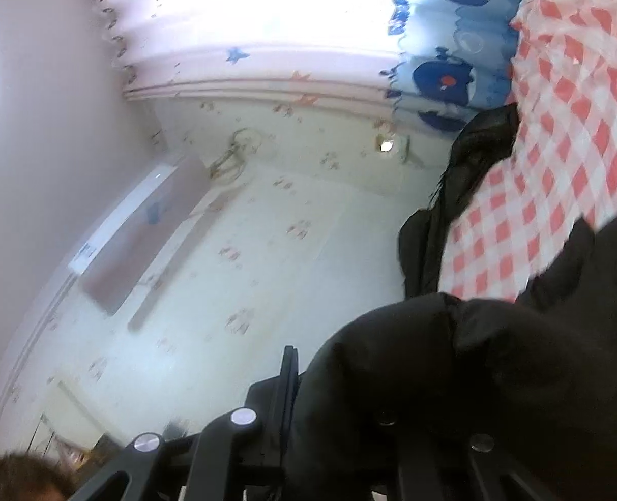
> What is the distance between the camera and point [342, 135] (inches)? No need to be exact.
Around 60 inches.
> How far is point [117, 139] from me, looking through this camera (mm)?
Around 1736 millimetres.
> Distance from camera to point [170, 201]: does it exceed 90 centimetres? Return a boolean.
True
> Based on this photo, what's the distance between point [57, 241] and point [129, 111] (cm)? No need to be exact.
Around 99 centimetres.
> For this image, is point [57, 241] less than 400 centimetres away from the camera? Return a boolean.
True
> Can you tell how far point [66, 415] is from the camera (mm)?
Around 1006 millimetres.
